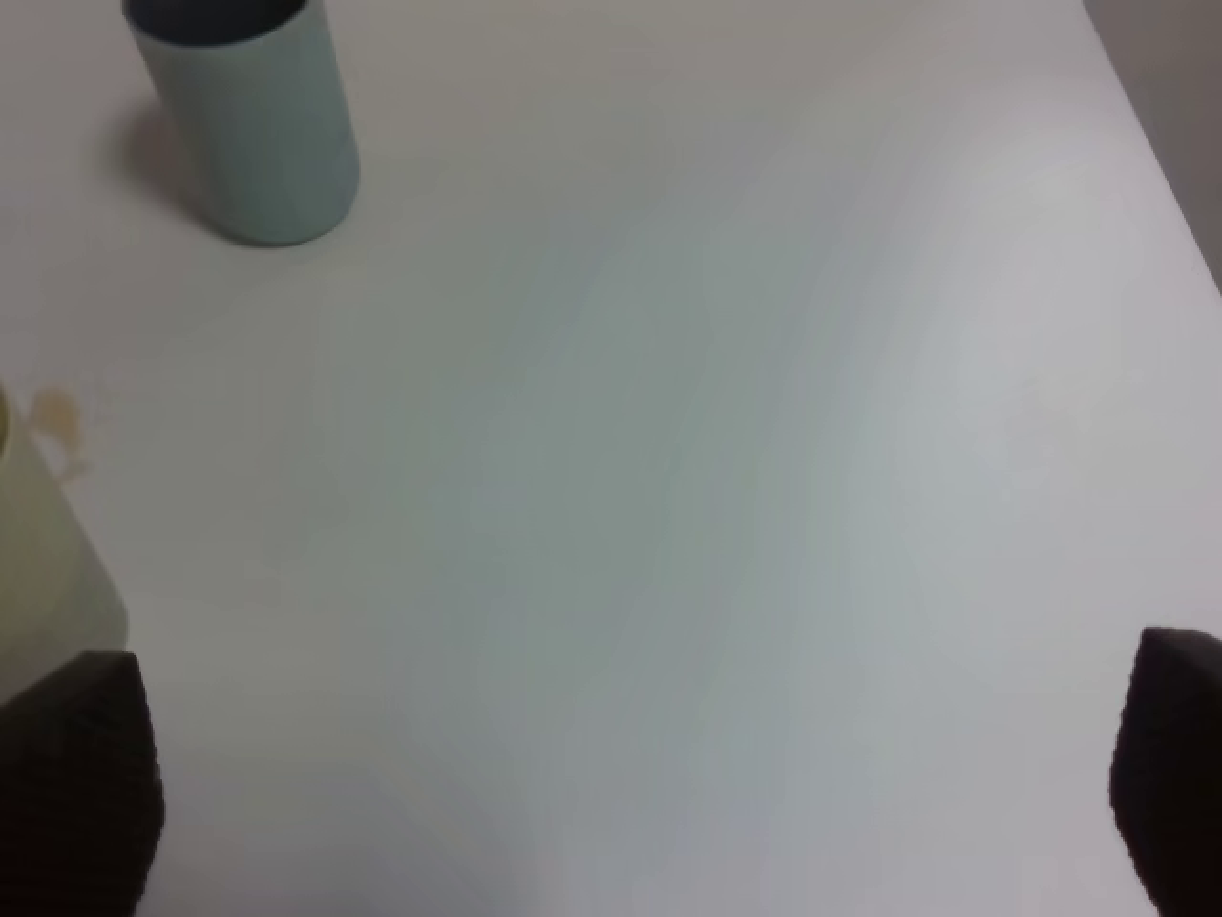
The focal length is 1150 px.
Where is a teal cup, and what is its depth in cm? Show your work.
Pixel: (251, 117)
Endpoints: (178, 131), (342, 87)
Size in pixels = √((342 − 178)² + (131 − 87)²) = 170 px
Real size ≈ 6.1 cm
Distance from the camera = focal length × real size ÷ size in pixels = 1150 × 6.1 ÷ 170 = 41.3 cm
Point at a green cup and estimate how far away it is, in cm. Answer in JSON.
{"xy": [37, 554], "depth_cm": 29.8}
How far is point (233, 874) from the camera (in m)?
0.319
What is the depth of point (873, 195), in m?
0.488
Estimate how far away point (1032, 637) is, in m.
0.361
